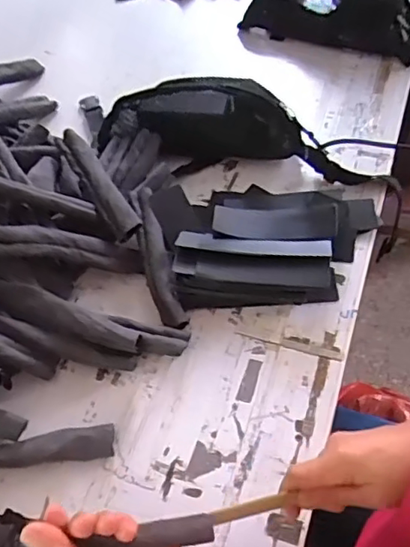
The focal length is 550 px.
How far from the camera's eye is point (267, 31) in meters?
0.95

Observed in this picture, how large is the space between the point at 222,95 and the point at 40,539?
573 millimetres

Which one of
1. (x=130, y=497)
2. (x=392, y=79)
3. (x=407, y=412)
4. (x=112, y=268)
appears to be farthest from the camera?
(x=407, y=412)

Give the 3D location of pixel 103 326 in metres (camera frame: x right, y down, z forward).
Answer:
(-0.110, 0.058, 0.597)

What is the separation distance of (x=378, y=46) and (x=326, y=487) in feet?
2.43

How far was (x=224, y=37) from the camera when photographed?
1.08 m

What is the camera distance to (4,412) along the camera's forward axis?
55.9 centimetres

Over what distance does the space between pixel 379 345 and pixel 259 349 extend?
37.00 inches

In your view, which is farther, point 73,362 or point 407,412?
point 407,412

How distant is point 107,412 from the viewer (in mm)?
592

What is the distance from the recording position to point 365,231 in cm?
70.1

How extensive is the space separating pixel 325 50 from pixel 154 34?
1.230ft

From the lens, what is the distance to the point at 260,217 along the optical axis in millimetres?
694

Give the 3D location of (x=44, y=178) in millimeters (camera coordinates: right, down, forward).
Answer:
(-202, -119, 703)

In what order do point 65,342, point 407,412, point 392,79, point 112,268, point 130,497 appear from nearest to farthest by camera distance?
point 130,497 → point 65,342 → point 112,268 → point 392,79 → point 407,412

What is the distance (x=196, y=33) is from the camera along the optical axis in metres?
1.08

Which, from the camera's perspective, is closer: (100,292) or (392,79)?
(100,292)

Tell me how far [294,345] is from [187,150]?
329 mm

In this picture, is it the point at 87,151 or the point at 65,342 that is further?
the point at 87,151

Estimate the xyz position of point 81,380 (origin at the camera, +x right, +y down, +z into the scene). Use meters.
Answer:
(-0.138, 0.120, 0.616)

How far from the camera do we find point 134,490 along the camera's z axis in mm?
542

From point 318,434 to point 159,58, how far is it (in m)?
0.88

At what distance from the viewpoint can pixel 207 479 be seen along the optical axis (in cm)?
54.1
